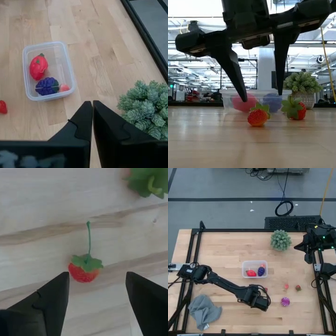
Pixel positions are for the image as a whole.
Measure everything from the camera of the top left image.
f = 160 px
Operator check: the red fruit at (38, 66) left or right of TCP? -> left
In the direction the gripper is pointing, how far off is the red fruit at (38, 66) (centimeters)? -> 31.5 cm
